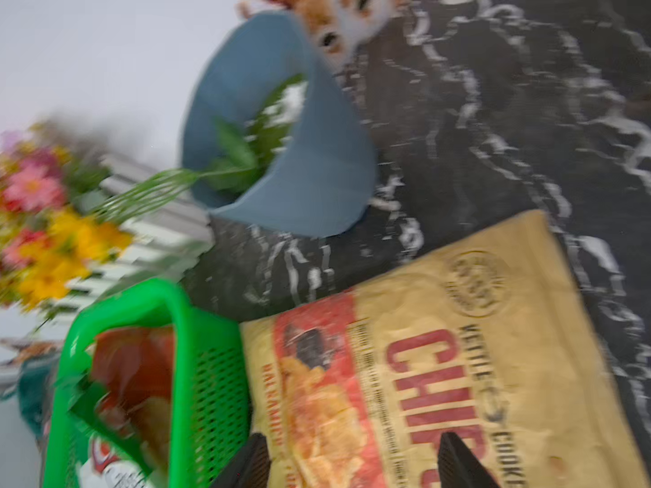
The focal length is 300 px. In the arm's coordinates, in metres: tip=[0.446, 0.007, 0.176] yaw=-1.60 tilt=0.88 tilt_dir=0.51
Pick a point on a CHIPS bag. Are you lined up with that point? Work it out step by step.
CHIPS bag: at (473, 374)
Where the gripper would land if it went straight down: (463, 399)
Gap right in the image ≈ 0.009 m
Gap up in the image ≈ 0.016 m
Image right, in the arm's axes = (cos(yaw), sin(yaw)) = (cos(-1.60), sin(-1.60)) = (-0.029, -1.000)
Image up, in the arm's axes = (-sin(yaw), cos(yaw)) = (1.000, -0.029)
Move = gap right × image right + gap up × image up = 0.009 × (-0.029, -1.000) + 0.016 × (1.000, -0.029) = (0.016, -0.009) m
Goal = tip + move = (0.446, 0.007) + (0.016, -0.009) = (0.462, -0.002) m
Distance to move = √(0.016² + (-0.009)²) = 0.018 m
Lined up (within 0.02 m)? 0.018 < 0.02, so yes
